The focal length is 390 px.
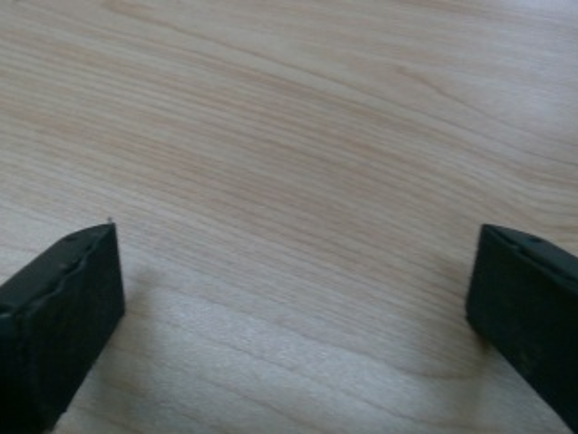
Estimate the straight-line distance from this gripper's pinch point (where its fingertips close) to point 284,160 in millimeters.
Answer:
25

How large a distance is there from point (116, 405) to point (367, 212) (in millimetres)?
80

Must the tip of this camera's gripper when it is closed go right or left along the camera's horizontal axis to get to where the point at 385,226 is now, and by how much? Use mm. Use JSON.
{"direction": "right", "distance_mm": 26}

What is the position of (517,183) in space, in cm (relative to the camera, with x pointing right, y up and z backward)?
(6.7, 1.0, -12.1)

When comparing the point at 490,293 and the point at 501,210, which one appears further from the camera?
the point at 501,210

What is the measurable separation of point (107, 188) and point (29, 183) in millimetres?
24

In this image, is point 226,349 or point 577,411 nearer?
point 577,411

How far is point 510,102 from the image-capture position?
13.6cm

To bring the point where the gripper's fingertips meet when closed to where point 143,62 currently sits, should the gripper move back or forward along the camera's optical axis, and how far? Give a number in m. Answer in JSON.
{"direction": "forward", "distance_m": 0.023}

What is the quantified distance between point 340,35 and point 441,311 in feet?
0.341

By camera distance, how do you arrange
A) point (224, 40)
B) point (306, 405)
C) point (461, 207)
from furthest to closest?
1. point (224, 40)
2. point (461, 207)
3. point (306, 405)

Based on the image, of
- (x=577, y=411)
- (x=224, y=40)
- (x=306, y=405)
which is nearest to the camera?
(x=577, y=411)

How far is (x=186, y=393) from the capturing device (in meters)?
0.088

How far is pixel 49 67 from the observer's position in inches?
5.20

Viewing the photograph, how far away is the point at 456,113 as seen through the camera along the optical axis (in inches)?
5.20

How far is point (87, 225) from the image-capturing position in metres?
0.105

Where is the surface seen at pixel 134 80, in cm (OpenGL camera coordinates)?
(-5.3, 4.7, -13.1)

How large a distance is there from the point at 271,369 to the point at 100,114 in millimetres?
95

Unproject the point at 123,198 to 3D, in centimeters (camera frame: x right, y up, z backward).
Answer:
(-4.8, 0.5, -11.0)

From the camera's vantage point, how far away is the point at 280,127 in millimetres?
125

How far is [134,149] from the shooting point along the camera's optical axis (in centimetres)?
11.8

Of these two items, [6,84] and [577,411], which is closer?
[577,411]

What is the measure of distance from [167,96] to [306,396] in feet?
0.330

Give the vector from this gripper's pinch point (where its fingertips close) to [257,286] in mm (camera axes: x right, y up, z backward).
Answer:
(-9, -11, 12)

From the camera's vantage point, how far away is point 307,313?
9.9 cm

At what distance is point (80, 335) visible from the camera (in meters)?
0.066
